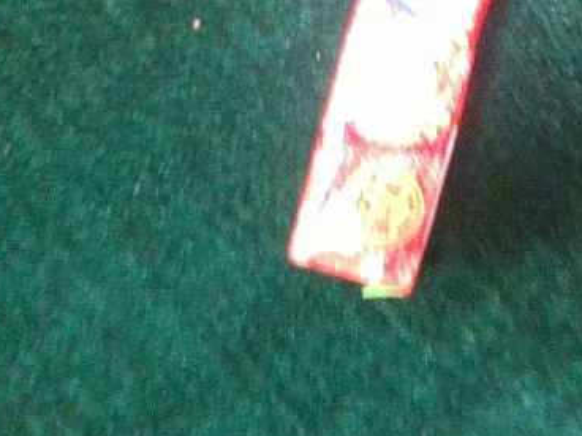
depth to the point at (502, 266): 238 mm
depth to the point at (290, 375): 250 mm
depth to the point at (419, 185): 219 mm
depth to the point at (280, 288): 245 mm
